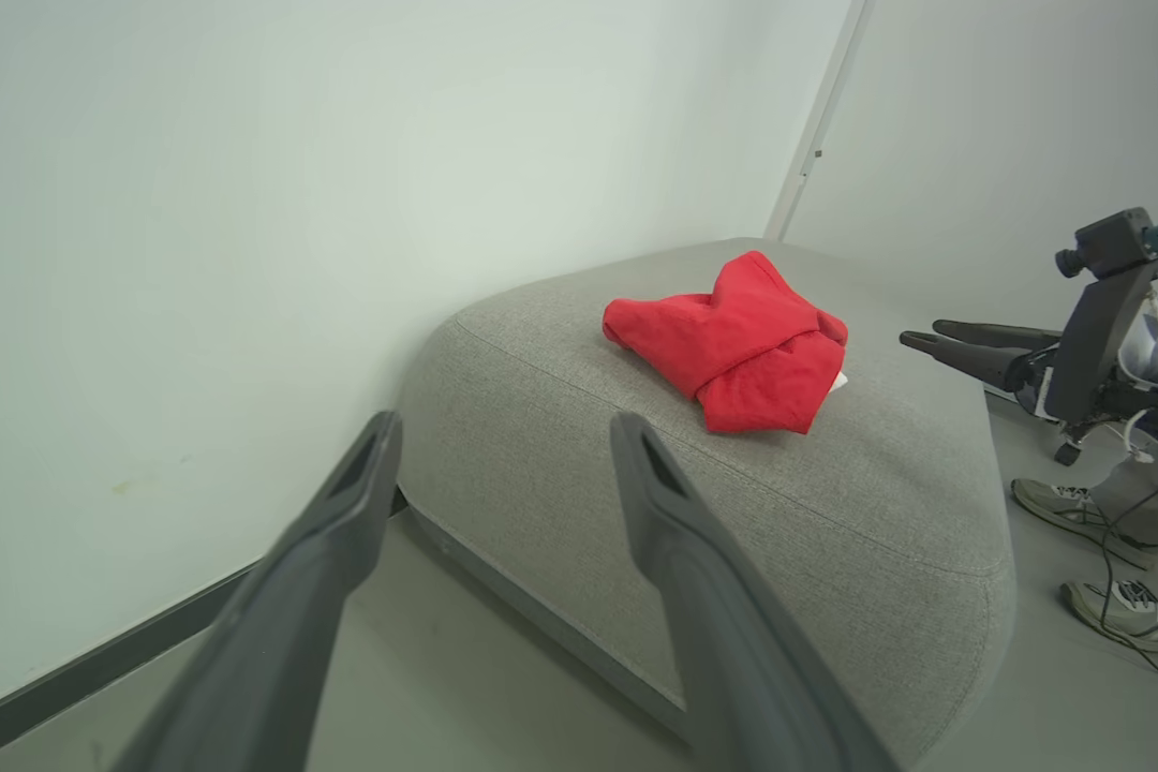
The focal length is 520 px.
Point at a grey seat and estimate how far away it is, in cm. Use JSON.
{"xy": [860, 507], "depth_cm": 37.0}
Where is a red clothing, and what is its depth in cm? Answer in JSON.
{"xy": [741, 344], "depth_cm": 41.0}
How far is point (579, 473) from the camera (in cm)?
45.0
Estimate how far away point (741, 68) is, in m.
0.941
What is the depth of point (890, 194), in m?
1.322
